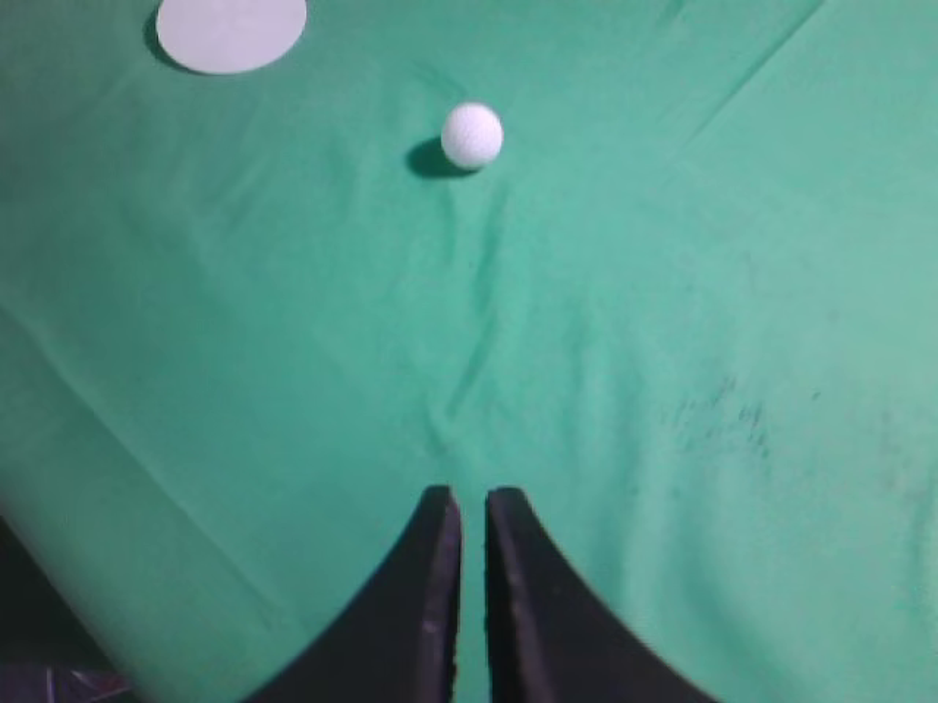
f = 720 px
How wide is the white dimpled ball seen at x=474, y=135, for grasping purposes (centimeters)?
Answer:
Roughly 4.0 cm.
What is the depth value of the white dimpled ball seen at x=474, y=135 (centimeters)?
Answer:
About 46.1 cm from the camera.
